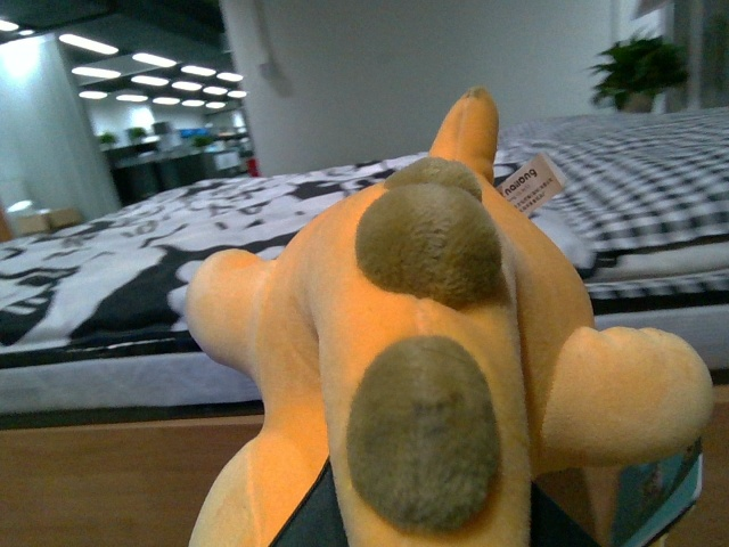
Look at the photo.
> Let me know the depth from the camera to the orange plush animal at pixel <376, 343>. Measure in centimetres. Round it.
Estimated at 7 centimetres.
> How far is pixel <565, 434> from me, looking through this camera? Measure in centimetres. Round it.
Its depth is about 12 centimetres.
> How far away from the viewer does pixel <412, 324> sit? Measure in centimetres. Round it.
About 7 centimetres from the camera.
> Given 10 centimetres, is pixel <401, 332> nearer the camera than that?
yes
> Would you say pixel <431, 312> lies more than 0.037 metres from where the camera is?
yes
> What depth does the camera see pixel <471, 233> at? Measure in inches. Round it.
Estimated at 3 inches.
